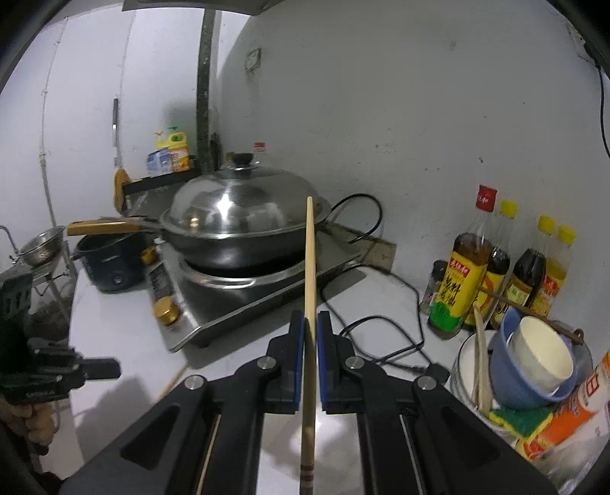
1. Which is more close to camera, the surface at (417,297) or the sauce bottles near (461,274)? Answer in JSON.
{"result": "sauce bottles near (461,274)"}
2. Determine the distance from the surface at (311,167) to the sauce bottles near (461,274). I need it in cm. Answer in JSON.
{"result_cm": 47.9}
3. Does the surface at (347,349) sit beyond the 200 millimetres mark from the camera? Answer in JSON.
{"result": false}
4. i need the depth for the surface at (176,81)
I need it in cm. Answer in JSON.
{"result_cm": 78.0}
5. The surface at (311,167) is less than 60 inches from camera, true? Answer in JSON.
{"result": true}
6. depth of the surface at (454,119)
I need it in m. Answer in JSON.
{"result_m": 0.319}
